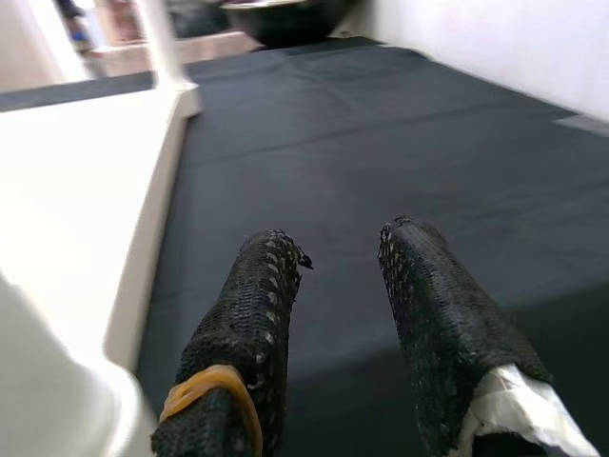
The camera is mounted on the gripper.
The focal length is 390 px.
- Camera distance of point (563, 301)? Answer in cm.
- About 19.8 cm.
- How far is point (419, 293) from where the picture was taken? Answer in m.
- About 0.072 m.
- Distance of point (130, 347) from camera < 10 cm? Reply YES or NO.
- NO.
